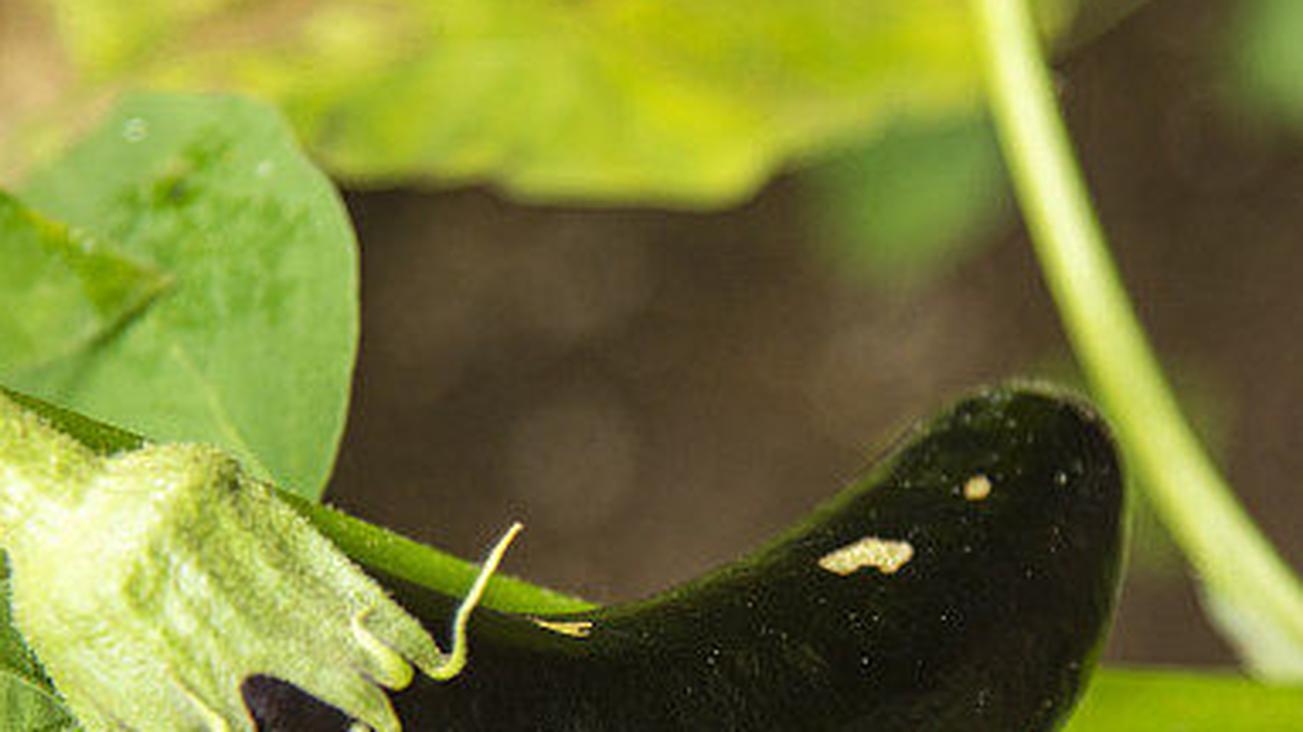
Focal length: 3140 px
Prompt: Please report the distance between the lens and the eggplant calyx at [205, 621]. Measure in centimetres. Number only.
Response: 28.6

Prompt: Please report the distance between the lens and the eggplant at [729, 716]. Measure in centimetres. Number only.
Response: 29.9

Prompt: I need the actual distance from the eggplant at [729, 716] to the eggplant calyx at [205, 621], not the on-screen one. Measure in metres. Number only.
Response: 0.050

